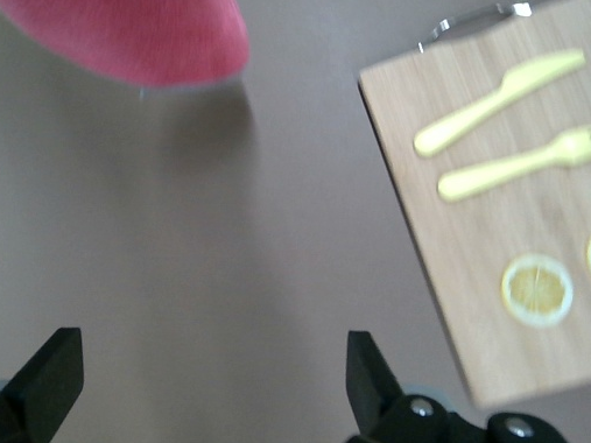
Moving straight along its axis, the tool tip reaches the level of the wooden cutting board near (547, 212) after 24 centimetres.
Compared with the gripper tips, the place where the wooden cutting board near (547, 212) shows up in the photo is higher.
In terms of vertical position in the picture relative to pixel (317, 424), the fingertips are further up.
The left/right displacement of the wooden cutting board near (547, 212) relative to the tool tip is 28 centimetres right.
